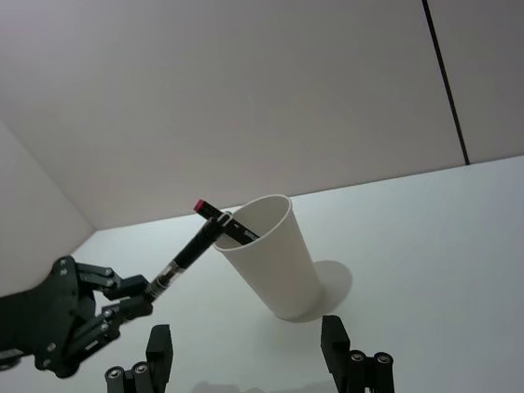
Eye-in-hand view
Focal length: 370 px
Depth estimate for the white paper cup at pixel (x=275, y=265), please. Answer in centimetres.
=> Looks like 34.5 centimetres.
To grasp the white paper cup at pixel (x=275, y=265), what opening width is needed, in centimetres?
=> Approximately 7.0 centimetres.
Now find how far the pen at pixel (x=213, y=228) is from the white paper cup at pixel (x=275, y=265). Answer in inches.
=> My estimate is 5.1 inches.
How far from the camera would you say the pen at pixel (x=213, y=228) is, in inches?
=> It's about 9.1 inches away.
